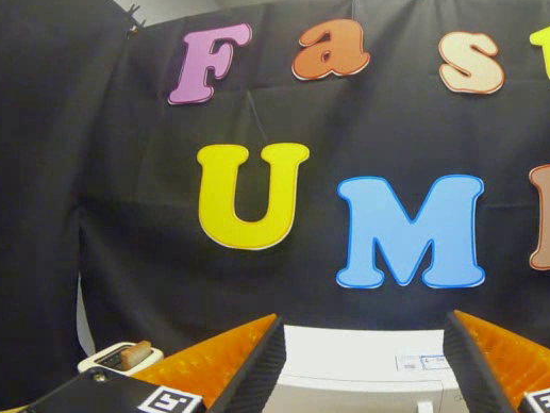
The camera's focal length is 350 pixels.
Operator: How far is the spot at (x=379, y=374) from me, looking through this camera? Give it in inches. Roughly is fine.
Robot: 18in
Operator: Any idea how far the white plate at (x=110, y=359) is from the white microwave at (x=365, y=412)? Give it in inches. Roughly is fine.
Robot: 21in
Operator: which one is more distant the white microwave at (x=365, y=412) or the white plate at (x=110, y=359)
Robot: the white plate
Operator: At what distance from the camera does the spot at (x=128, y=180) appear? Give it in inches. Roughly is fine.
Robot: 39in
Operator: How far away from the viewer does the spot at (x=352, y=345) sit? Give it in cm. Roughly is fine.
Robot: 60cm
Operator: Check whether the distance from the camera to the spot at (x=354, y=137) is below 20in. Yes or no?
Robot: no
